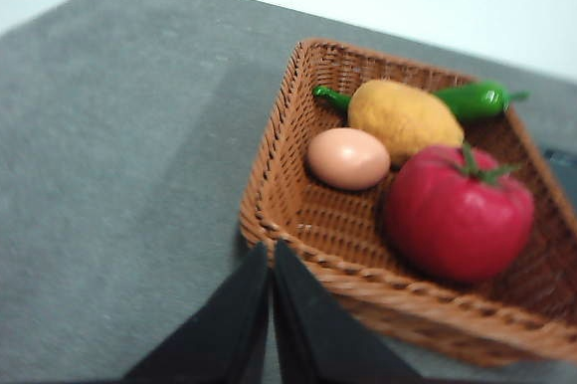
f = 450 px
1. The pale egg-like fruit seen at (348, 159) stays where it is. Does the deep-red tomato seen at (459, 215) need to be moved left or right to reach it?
left
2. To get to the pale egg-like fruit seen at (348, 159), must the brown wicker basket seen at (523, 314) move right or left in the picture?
left
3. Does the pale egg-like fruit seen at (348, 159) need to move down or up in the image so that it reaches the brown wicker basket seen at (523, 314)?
down
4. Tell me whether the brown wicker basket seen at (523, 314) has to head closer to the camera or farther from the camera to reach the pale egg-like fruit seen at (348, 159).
farther
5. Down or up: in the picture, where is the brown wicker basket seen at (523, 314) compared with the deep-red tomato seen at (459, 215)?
down
